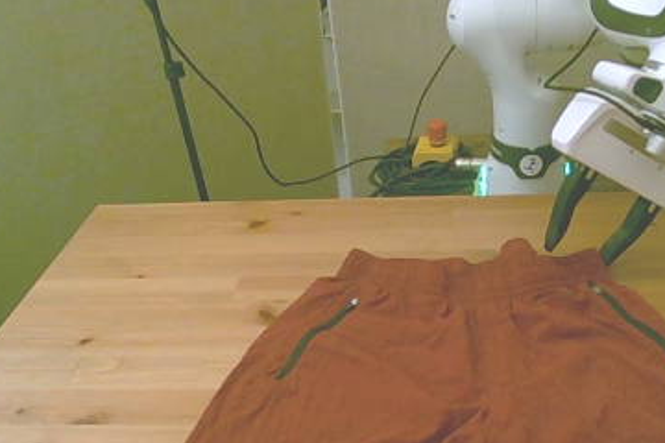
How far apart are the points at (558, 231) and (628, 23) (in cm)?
22.6
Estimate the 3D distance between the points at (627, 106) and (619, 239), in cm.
16.3
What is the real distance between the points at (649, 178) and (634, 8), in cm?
17.6
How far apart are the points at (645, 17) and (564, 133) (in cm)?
14.2
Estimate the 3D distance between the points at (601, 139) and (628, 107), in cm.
4.1
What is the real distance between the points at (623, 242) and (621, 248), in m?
0.007
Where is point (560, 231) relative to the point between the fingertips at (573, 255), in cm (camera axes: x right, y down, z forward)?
-2.1, -2.6, -3.3
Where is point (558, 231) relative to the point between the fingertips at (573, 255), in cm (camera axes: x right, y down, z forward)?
-2.3, -2.6, -3.4
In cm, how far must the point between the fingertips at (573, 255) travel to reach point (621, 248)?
5.5
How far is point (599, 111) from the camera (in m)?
0.719
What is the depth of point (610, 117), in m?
0.736
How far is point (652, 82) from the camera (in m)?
0.715
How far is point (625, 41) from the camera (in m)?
0.775
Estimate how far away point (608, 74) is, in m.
0.727
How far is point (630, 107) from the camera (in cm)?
72.5
